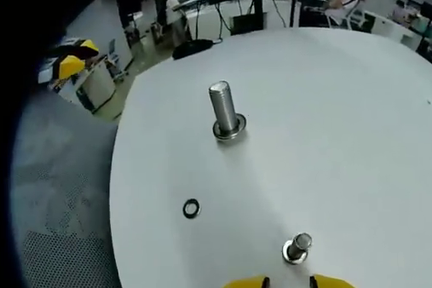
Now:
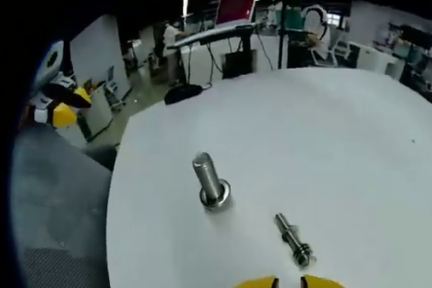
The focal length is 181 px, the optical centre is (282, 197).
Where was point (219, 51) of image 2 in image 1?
[228, 13]
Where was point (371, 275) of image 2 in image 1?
[390, 219]
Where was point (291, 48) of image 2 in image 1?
[304, 12]
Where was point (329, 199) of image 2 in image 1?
[346, 139]
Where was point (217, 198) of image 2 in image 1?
[231, 130]
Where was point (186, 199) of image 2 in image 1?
[196, 137]
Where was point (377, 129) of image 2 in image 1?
[393, 87]
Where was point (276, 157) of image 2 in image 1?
[292, 98]
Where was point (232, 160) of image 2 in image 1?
[246, 100]
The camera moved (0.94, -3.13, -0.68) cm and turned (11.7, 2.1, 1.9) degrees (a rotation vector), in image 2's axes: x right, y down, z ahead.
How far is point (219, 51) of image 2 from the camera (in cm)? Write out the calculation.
Same point in image 1: (228, 13)
Lens distortion: too large to triangulate
Estimated depth ~ 140.1 cm
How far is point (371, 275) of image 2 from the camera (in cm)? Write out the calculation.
Same point in image 1: (390, 219)
Lens distortion: too large to triangulate
Estimated depth ~ 15.9 cm
